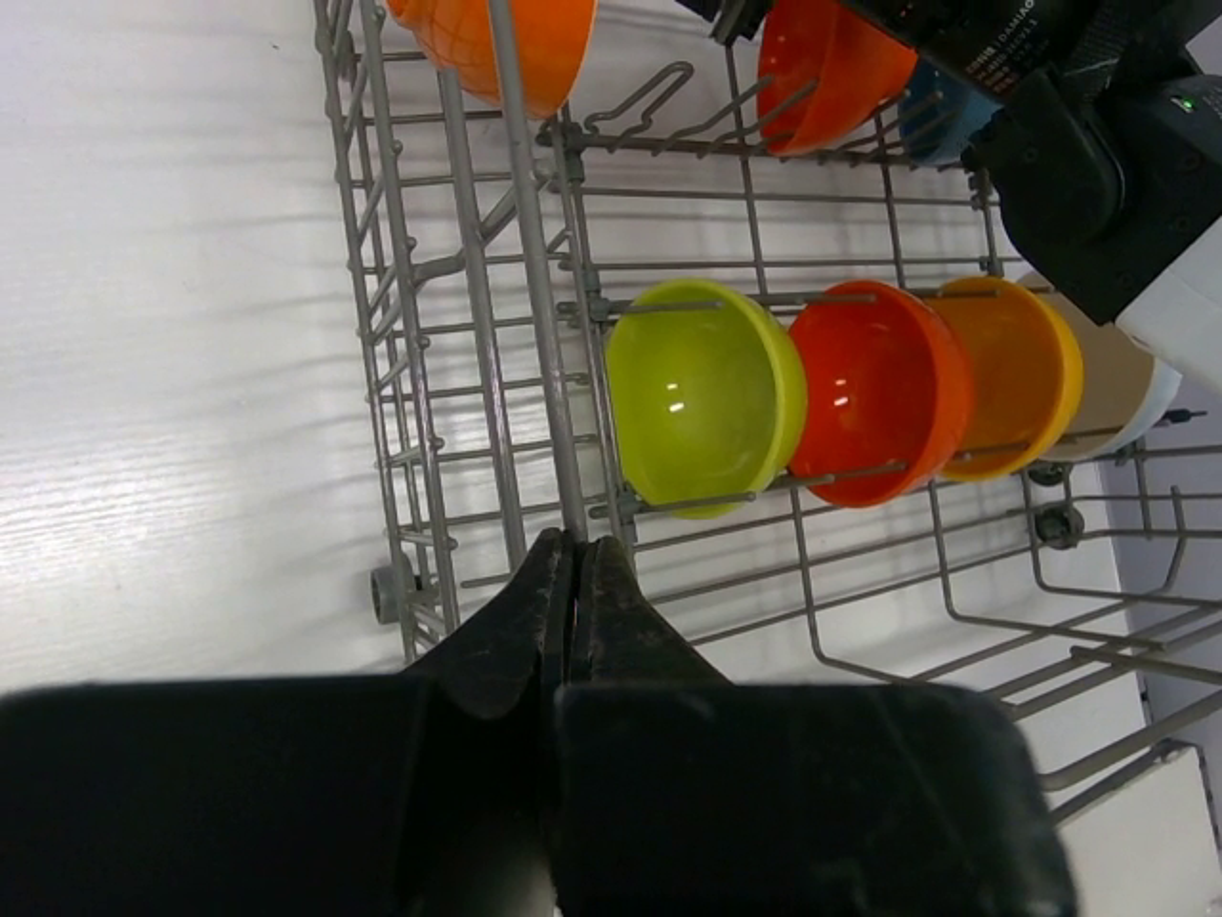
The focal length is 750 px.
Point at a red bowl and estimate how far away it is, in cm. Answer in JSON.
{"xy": [888, 371], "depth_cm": 35.4}
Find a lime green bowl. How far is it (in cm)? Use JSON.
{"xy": [707, 377], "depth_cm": 35.5}
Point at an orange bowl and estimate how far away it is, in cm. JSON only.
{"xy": [795, 27], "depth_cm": 37.9}
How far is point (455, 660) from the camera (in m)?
0.085
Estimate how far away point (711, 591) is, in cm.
41.1
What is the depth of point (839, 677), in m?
0.456
